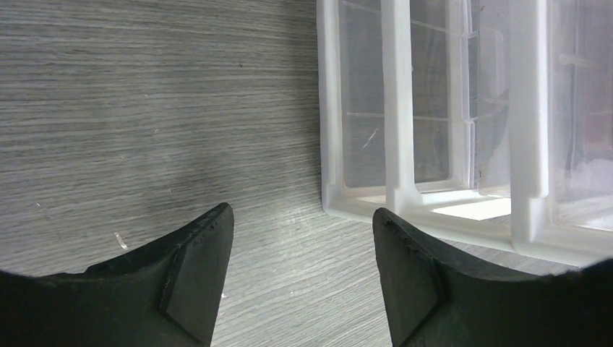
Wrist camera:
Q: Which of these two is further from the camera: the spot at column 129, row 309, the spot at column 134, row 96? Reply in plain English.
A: My answer is the spot at column 134, row 96.
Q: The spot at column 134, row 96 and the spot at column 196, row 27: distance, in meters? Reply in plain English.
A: approx 0.055 metres
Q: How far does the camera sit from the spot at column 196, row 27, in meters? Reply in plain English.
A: Depth: 0.184 metres.
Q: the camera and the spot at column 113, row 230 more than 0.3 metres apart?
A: no
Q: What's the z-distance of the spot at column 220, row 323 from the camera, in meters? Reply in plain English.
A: It's 0.194 metres away.
